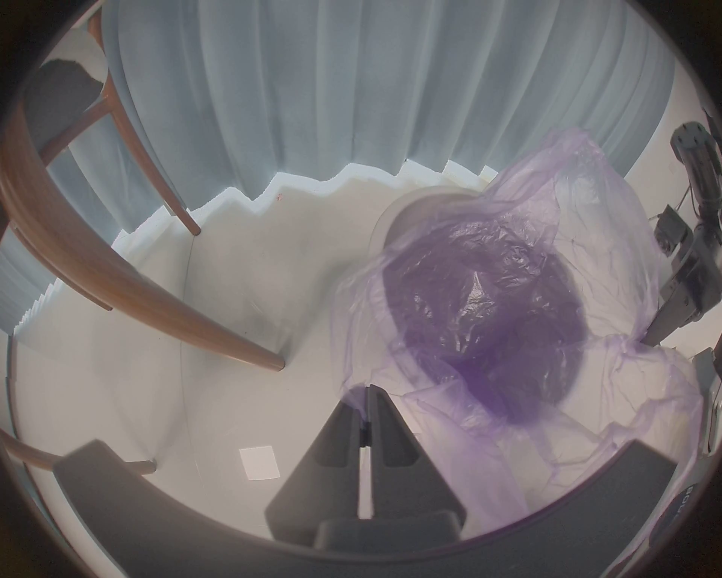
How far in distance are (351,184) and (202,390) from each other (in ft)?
1.977

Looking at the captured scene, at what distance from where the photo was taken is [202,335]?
14.1cm

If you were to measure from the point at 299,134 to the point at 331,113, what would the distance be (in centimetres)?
9.3

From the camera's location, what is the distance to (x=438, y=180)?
0.588 meters

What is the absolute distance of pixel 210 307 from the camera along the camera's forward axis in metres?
0.323

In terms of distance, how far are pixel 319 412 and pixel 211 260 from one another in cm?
38.6

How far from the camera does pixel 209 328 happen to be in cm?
14.9

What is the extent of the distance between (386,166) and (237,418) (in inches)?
27.45

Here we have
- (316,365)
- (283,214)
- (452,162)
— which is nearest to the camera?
(316,365)

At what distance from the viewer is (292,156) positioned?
1.477 ft

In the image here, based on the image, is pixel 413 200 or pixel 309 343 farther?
pixel 309 343

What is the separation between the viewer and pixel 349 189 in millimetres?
517

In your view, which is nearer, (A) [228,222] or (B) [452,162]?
(A) [228,222]

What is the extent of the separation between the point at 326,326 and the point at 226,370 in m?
0.195

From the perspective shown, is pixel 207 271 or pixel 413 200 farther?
pixel 207 271

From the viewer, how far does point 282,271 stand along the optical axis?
0.380 m

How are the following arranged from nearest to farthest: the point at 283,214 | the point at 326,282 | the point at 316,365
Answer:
the point at 316,365, the point at 326,282, the point at 283,214

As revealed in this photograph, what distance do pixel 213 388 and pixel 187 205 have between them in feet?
1.500

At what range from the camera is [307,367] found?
0.305 m

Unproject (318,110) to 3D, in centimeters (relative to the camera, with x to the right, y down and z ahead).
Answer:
(-9.0, -38.1, 32.4)

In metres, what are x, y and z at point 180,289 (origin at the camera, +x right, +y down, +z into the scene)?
(-0.382, 0.003, 0.322)

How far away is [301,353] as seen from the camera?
31.4cm

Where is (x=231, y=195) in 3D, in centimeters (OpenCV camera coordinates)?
(-37.4, -26.8, 46.7)
